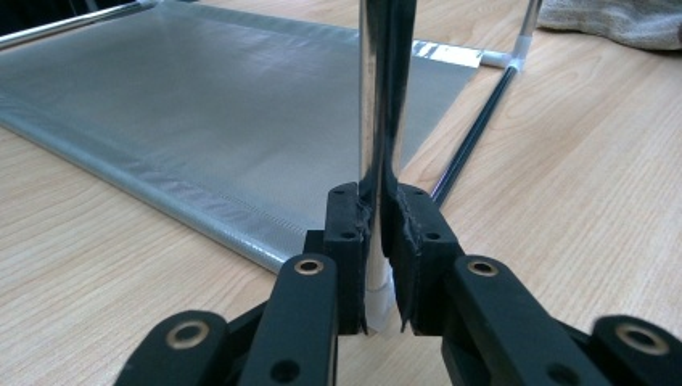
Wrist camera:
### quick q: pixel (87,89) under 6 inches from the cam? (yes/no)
no

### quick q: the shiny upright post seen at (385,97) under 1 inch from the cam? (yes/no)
no

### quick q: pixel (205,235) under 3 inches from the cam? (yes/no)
no

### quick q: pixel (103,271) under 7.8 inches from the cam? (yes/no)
yes

